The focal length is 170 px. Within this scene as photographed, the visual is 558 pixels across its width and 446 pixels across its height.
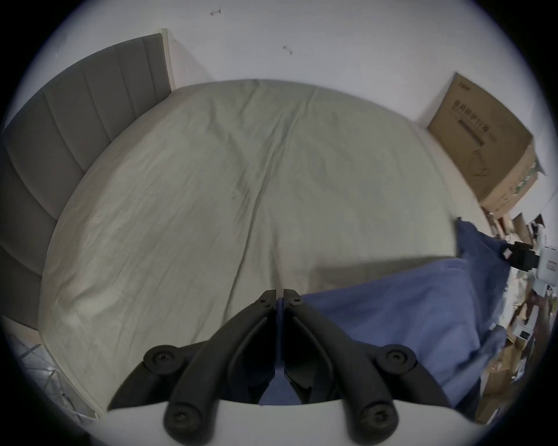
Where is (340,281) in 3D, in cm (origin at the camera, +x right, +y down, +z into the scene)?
(7.1, 6.8, 17.6)

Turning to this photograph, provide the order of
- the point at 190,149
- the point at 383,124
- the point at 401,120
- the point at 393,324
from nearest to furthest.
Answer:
1. the point at 393,324
2. the point at 190,149
3. the point at 383,124
4. the point at 401,120

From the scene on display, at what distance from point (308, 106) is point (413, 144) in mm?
390

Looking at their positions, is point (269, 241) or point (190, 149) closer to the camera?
point (269, 241)

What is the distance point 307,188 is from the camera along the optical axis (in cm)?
24.0

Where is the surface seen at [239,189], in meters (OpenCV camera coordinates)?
(-0.056, -0.048, 0.227)

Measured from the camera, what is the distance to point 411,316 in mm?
160

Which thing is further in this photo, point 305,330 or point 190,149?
point 190,149

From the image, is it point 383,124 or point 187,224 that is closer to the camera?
point 187,224

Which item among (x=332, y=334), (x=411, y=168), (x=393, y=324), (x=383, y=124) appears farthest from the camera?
(x=383, y=124)

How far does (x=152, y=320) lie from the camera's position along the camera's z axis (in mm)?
130

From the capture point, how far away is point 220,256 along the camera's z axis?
179 millimetres

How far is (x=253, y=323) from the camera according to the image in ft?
0.232

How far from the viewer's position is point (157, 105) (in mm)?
436

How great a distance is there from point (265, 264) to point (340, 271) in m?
0.088

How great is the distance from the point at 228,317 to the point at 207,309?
2.5 centimetres

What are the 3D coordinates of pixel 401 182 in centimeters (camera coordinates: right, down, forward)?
(25.8, -8.6, 28.1)

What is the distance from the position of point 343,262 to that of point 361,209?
0.092 m

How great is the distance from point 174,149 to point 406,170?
20.52 inches

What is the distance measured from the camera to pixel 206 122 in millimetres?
327

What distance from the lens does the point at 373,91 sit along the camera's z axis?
576 mm

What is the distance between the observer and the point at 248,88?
489 millimetres

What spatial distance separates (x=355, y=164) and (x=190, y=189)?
29.5 cm
